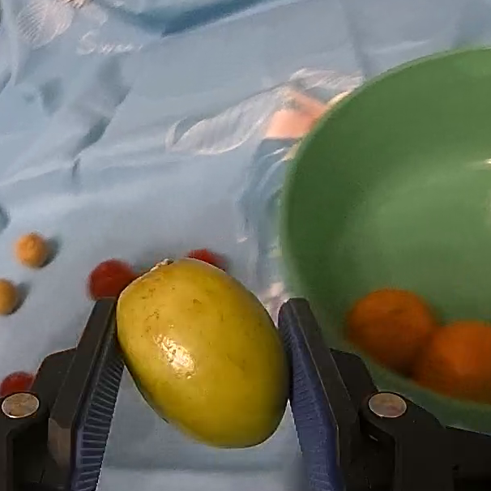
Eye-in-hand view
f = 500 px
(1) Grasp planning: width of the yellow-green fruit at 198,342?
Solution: The yellow-green fruit at 198,342: about 3.1 cm.
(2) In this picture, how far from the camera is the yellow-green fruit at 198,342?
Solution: About 9.5 cm from the camera.
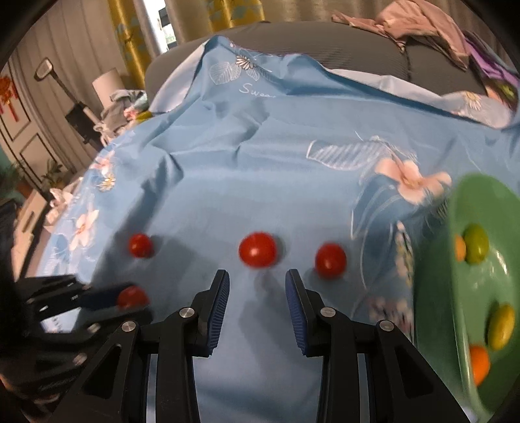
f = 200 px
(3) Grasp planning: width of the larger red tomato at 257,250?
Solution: The larger red tomato at 257,250: about 3.1 cm.
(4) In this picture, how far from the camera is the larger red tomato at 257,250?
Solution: About 15.5 cm from the camera.
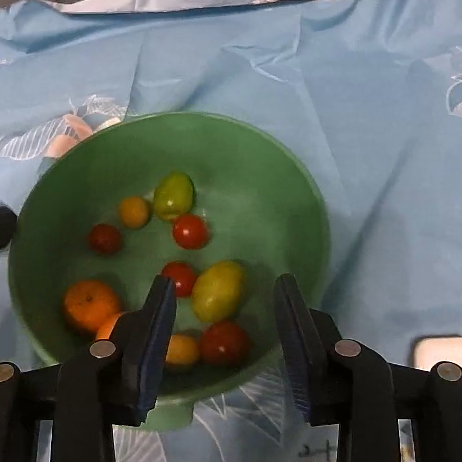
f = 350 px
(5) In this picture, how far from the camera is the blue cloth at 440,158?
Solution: About 34.2 cm from the camera.
